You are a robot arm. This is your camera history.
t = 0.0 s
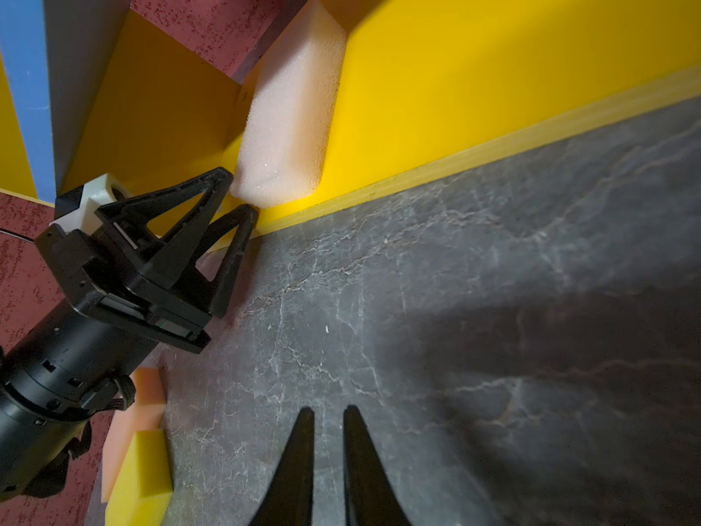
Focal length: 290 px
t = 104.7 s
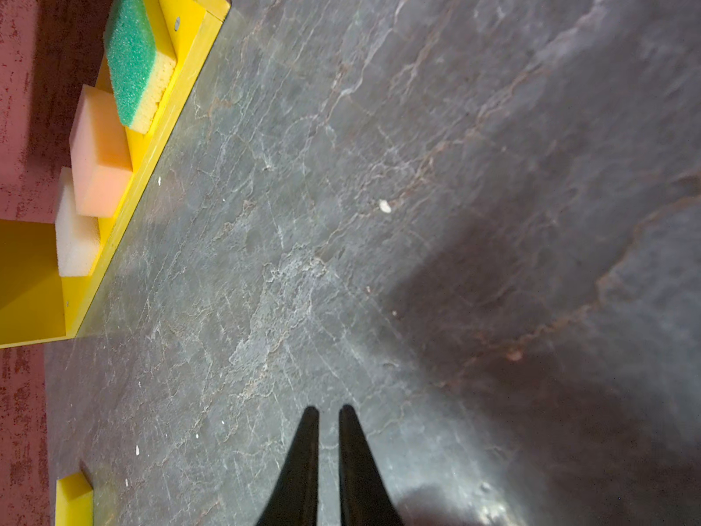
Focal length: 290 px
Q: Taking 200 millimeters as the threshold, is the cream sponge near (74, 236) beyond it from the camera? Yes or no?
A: Yes.
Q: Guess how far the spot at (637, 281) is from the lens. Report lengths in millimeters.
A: 82
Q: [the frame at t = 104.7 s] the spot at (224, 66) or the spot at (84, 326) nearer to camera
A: spot at (224, 66)
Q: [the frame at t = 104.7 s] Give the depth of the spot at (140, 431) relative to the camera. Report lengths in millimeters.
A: 267
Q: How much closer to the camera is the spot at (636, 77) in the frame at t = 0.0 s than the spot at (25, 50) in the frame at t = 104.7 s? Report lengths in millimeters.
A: 270
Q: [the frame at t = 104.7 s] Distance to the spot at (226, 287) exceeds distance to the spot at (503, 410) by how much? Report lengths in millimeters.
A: 89
